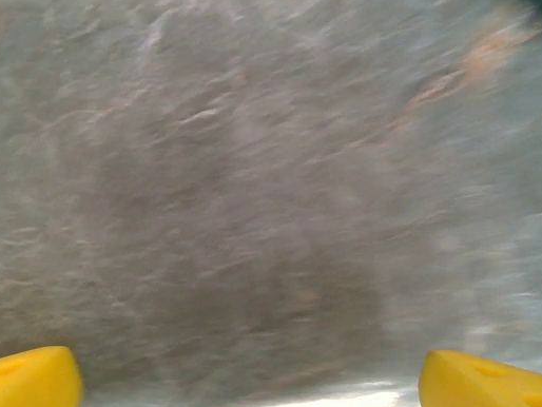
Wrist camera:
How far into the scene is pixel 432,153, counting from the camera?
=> The camera is 10.5cm from pixel 432,153.
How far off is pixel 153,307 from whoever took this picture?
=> About 9.1cm.
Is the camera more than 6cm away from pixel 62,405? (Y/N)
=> Y.
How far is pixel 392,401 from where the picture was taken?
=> It's roughly 10.8cm from the lens.
